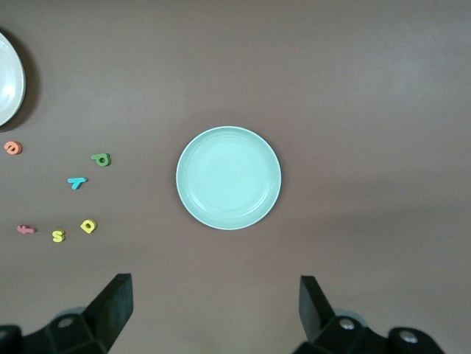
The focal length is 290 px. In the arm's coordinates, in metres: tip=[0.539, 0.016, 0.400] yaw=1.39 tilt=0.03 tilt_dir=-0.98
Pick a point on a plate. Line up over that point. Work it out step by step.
Plate: at (228, 169)
Spot straight below the gripper: (234, 180)
Offset right in the image ≈ -0.011 m
Offset up in the image ≈ 0.021 m
Image right, in the arm's axes = (cos(yaw), sin(yaw)) = (cos(1.39), sin(1.39)) = (0.180, 0.984)
Image up, in the arm's axes = (-sin(yaw), cos(yaw)) = (-0.984, 0.180)
Move = offset right * image right + offset up * image up = -0.011 * (0.180, 0.984) + 0.021 * (-0.984, 0.180) = (-0.023, -0.007) m
Target = tip + move = (0.539, 0.016) + (-0.023, -0.007) = (0.516, 0.009) m
Distance to move = sqrt((-0.023)^2 + (-0.007)^2) = 0.024 m
Lined up already (within 0.02 m)? 0.024 >= 0.02, so no
